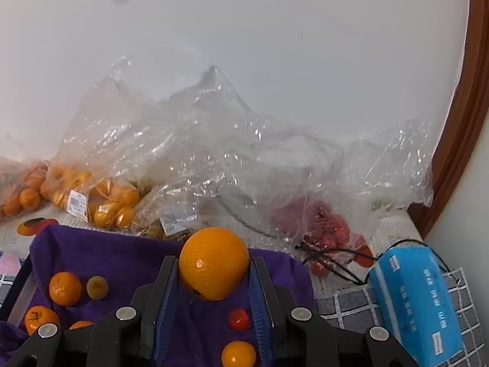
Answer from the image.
To reach the purple cloth near 129,262, the orange near 214,256 would have to move horizontally in the image, toward the left.
The answer for where the small red fruit near 238,318 is vertically in the image relative to the purple cloth near 129,262 is down.
With the camera unmoved, the horizontal direction the blue tissue pack must move in to be centred is left.
the on-screen vertical direction for getting the orange near 214,256 to the small red fruit near 238,318 is down
The blue tissue pack, compared to the small red fruit near 238,318, appears on the right side in the image.
